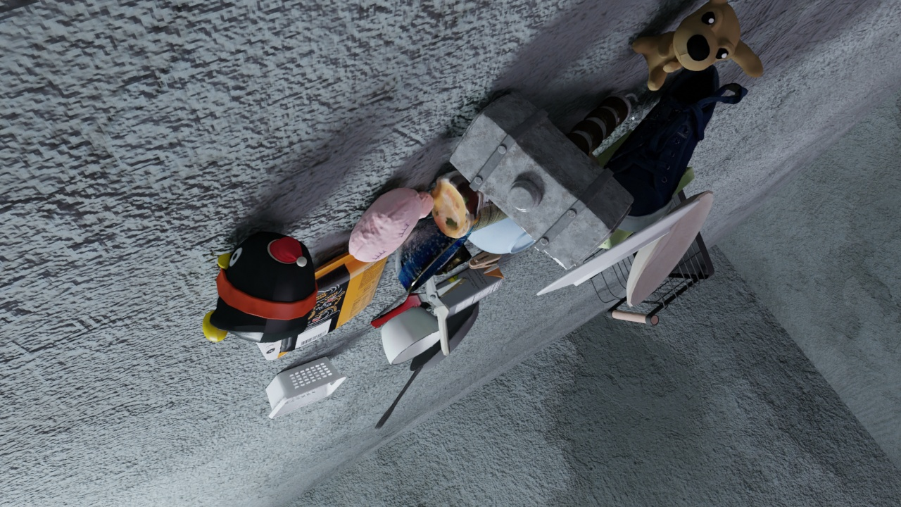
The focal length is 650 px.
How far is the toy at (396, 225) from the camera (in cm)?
73.0
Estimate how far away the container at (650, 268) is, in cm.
104.4
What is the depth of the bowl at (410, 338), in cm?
117.2
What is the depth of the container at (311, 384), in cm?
109.7
